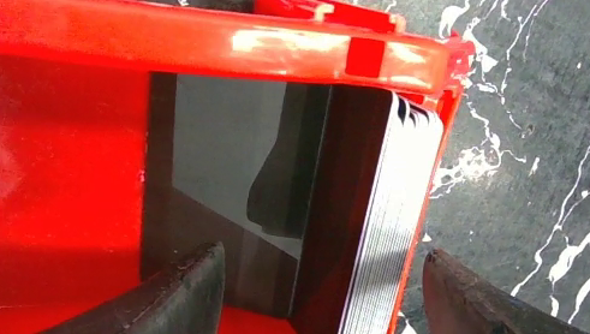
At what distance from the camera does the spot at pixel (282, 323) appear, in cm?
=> 19.5cm
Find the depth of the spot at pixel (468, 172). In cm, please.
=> 20.9cm
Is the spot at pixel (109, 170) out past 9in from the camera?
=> No
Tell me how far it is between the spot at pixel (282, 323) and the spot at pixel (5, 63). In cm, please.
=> 12.4cm
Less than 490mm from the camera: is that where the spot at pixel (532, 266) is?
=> Yes
